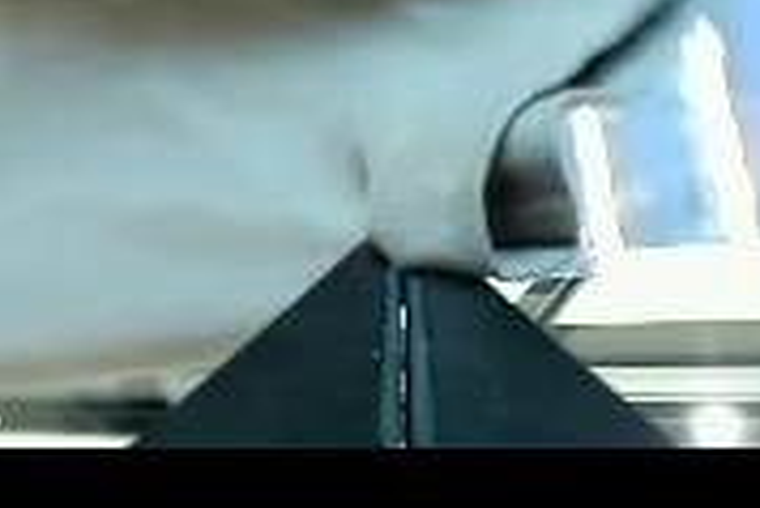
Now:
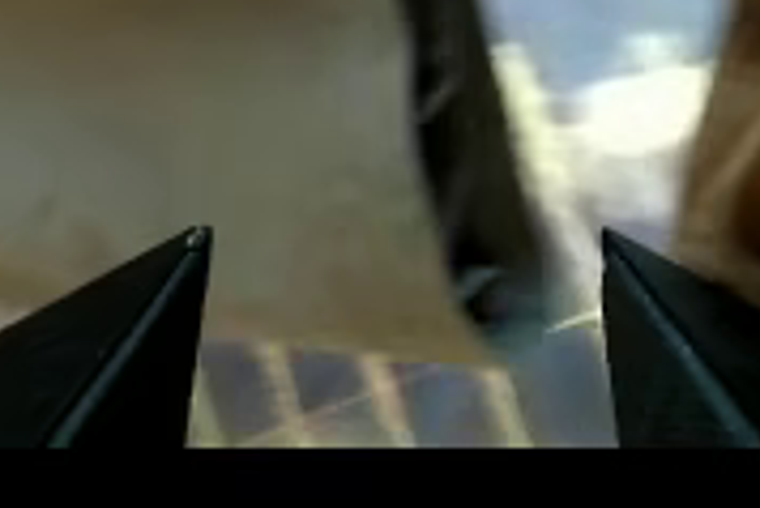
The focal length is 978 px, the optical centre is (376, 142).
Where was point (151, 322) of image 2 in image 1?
on the gripper
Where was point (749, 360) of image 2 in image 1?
on the gripper
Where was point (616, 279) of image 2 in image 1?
on the gripper
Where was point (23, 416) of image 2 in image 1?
on the gripper
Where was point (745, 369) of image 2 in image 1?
on the gripper
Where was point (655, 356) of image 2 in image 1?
on the gripper
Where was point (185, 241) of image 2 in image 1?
on the gripper
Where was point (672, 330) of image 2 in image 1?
on the gripper
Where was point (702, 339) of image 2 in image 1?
on the gripper
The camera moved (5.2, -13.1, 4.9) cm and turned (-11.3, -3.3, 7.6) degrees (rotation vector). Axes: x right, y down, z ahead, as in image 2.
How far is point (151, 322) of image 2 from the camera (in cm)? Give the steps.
In image 1: it moves with the camera, so can't triangulate
Depth by eye ≈ 13.6 cm
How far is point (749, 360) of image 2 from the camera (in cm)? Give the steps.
In image 1: it moves with the camera, so can't triangulate
Depth by eye ≈ 11.7 cm
